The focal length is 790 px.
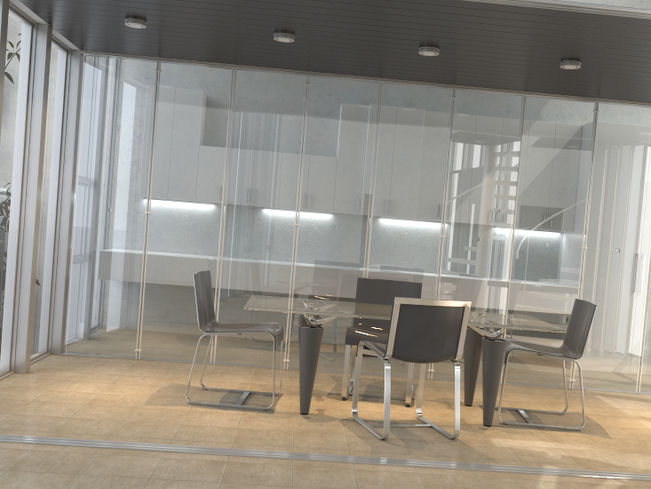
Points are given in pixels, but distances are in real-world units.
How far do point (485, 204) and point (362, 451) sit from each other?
10.6 feet

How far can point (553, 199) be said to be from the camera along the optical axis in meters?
7.24

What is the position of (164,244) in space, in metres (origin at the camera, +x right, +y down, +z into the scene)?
(-1.44, 0.00, 7.11)

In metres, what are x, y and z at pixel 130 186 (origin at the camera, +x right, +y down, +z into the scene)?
(-1.74, -0.52, 7.09)

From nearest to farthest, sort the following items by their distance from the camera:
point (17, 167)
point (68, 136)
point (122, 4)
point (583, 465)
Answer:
point (583, 465), point (122, 4), point (17, 167), point (68, 136)

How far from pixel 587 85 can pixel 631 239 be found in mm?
1579

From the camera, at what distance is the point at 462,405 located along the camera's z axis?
6.20 metres

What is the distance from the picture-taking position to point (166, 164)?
7091 millimetres

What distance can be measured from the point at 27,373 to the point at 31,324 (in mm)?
380

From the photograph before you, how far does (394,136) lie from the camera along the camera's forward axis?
23.6 feet

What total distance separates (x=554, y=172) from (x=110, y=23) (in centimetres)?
406

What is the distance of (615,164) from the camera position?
23.8 ft

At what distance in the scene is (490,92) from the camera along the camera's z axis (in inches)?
283

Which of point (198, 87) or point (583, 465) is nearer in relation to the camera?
point (583, 465)

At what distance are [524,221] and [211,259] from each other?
289 cm

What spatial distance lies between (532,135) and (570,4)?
2.87m

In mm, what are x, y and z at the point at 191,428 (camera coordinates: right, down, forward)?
(-840, 1151, 4951)

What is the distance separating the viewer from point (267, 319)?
7.16 metres

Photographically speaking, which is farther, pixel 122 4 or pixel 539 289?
pixel 539 289

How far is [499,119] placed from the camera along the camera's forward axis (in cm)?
721

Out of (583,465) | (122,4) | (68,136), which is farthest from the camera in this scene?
(68,136)

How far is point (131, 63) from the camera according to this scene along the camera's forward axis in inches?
278
